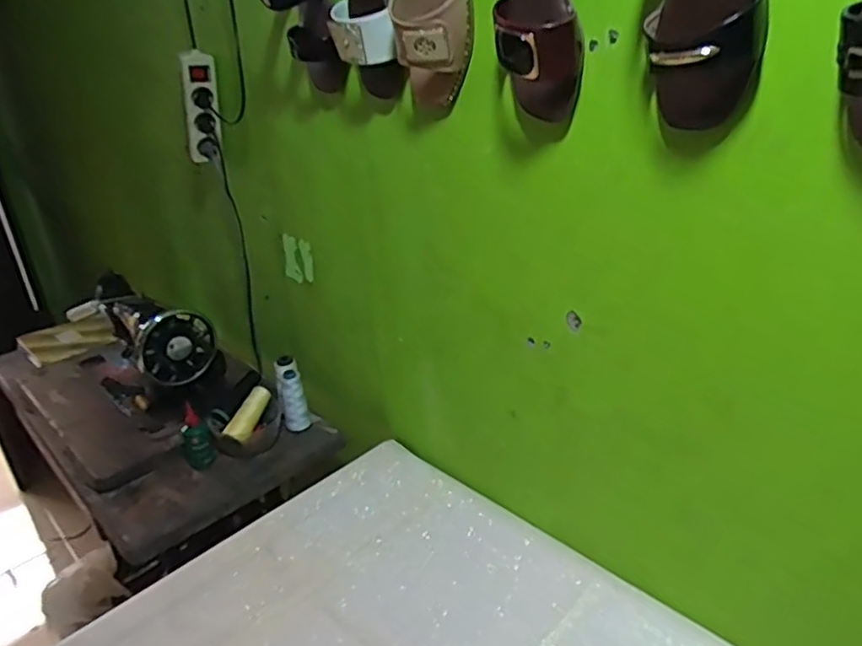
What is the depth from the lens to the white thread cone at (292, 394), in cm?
117.6
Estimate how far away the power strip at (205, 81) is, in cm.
109.3
